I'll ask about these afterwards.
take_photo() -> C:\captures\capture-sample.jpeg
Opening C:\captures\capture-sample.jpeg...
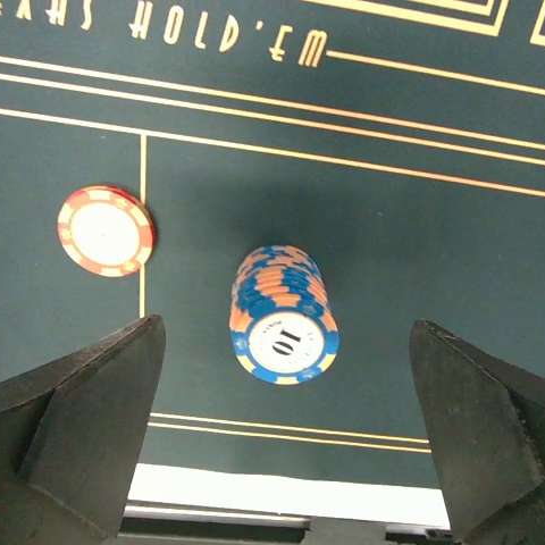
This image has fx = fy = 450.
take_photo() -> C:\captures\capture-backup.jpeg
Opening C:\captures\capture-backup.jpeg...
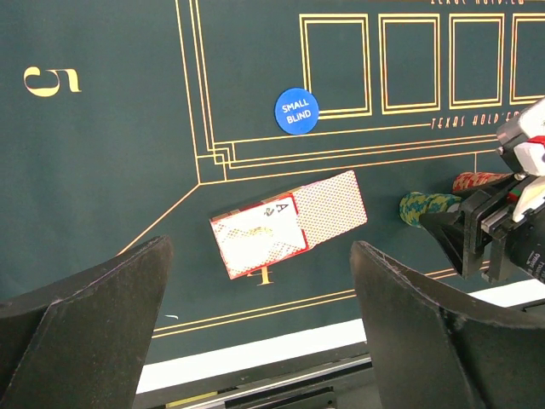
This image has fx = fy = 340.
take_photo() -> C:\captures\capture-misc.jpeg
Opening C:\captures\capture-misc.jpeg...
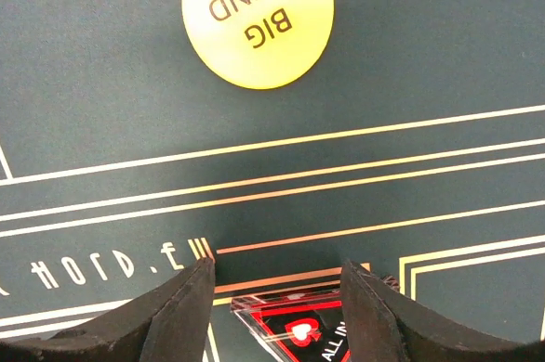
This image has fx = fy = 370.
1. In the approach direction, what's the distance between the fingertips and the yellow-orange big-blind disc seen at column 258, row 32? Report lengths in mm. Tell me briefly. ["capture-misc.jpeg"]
About 43 mm, forward only.
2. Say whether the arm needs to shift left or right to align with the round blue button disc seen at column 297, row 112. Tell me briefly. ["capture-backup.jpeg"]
From what I can see, right.
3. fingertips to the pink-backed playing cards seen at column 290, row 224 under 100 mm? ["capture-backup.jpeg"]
No.
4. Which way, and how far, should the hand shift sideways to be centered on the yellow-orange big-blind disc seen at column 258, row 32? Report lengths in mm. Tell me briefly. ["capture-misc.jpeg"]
Probably 6 mm to the left.
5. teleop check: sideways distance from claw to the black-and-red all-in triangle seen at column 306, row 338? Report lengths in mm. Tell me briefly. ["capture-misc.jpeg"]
12 mm to the right, approximately.
